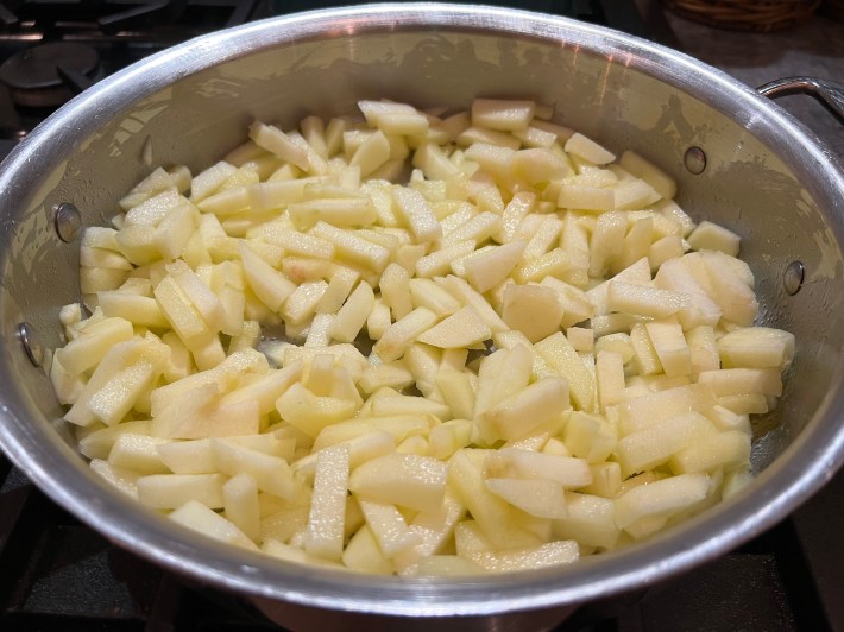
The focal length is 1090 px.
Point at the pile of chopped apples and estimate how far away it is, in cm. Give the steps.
Location: (419, 342)
Endpoints: (68, 336), (793, 348)
Size in pixels = sqrt((793 - 68)^2 + (348 - 336)^2) = 725 px
Physical size: about 26.0 cm
Depth = focal length * physical size / size in pixels = 1090 * 26.0 / 725 = 39.1 cm
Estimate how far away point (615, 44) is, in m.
0.45
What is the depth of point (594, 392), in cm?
38.0
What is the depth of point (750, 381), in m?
0.38
